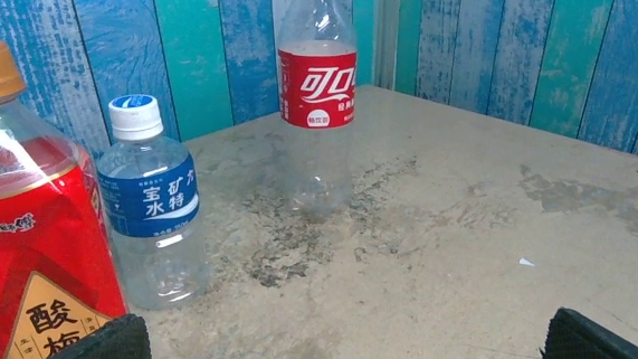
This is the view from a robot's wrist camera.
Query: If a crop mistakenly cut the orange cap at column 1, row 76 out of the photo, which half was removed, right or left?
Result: Left.
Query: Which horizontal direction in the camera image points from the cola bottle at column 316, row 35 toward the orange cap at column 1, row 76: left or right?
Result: Left.
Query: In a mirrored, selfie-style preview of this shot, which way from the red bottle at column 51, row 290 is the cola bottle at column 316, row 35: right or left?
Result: Left.
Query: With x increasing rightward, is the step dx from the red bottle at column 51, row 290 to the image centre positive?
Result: Yes.
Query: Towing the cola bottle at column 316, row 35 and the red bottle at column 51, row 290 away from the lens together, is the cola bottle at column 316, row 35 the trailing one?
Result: No.
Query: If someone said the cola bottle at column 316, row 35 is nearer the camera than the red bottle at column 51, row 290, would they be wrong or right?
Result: Wrong.
